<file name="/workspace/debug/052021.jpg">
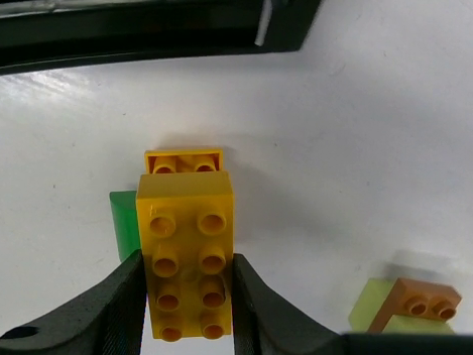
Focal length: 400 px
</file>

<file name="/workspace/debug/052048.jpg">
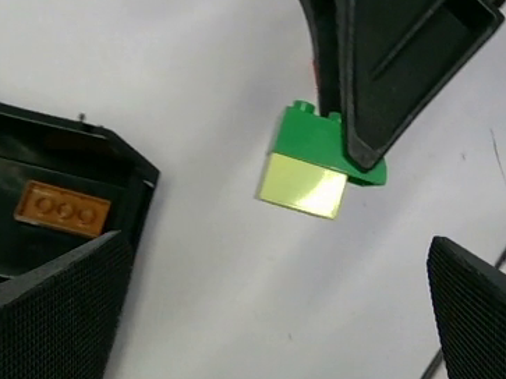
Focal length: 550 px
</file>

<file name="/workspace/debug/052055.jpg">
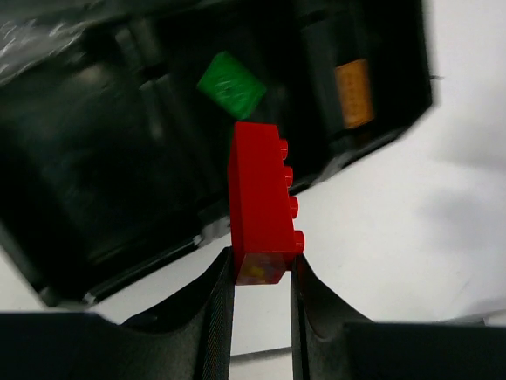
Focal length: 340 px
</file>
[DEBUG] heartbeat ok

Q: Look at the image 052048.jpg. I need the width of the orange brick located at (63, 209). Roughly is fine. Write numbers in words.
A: Thirty-four millimetres
